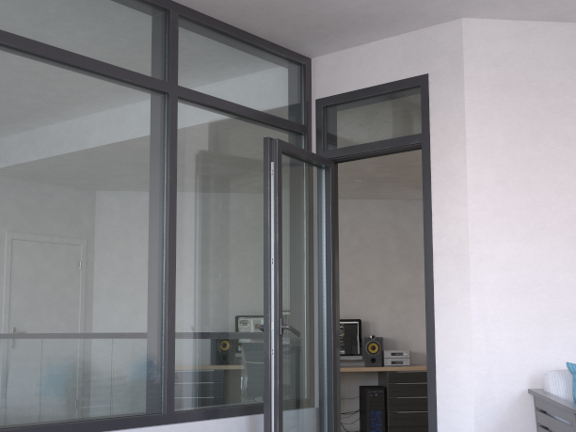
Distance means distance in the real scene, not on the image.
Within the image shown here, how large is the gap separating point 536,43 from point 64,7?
2.78 metres

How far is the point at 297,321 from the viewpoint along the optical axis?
5.14 m

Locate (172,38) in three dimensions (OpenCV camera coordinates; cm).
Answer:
(-66, -102, 487)

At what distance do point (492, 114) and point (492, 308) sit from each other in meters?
1.18

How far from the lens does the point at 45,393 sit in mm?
4034

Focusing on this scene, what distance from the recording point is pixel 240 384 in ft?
16.5

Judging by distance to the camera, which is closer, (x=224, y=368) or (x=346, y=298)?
(x=224, y=368)

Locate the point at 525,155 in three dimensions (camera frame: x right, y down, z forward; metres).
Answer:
(1.44, -0.37, 5.01)

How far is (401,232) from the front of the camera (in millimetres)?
9828

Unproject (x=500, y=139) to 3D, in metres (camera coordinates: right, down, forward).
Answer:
(1.29, -0.46, 5.01)

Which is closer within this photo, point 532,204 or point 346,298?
point 532,204

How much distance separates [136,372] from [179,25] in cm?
201

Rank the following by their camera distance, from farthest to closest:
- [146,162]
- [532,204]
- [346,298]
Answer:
[346,298] > [532,204] > [146,162]

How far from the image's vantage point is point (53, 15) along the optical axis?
169 inches

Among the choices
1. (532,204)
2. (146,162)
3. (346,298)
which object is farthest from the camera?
(346,298)

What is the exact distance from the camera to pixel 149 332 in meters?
4.55

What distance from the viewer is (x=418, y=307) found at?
31.9ft

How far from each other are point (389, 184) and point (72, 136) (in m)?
5.12

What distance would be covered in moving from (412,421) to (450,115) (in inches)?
189

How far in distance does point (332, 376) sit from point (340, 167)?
306 cm

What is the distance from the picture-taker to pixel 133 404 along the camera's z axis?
14.5ft

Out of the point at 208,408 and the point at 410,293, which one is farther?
the point at 410,293

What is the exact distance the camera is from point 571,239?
4.96 m
